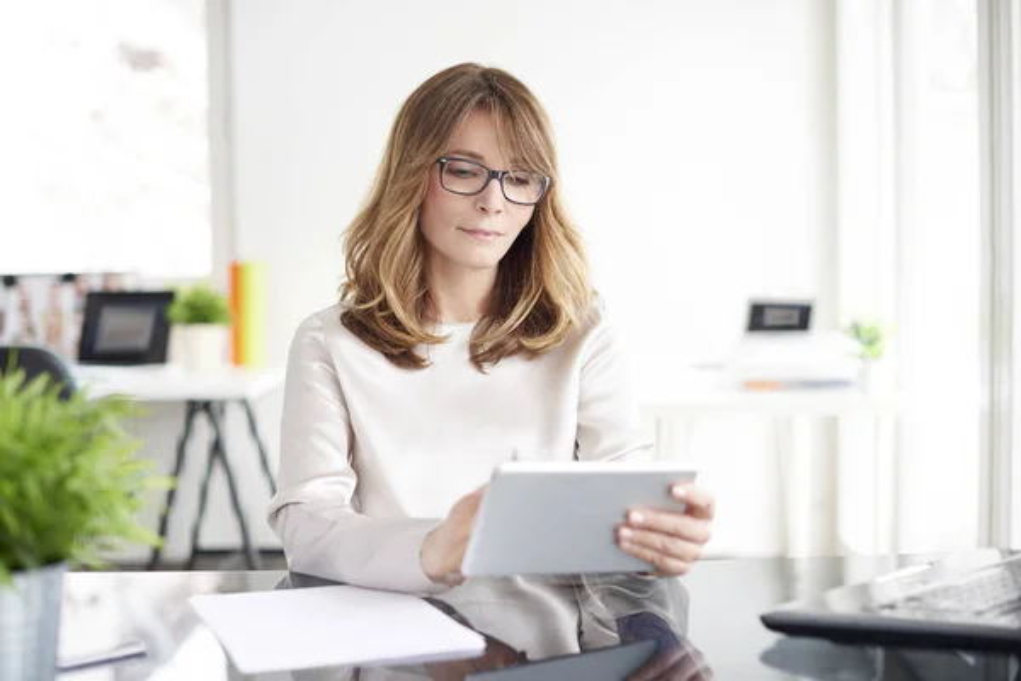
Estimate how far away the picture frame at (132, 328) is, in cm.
385.4
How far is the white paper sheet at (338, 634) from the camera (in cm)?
99.3
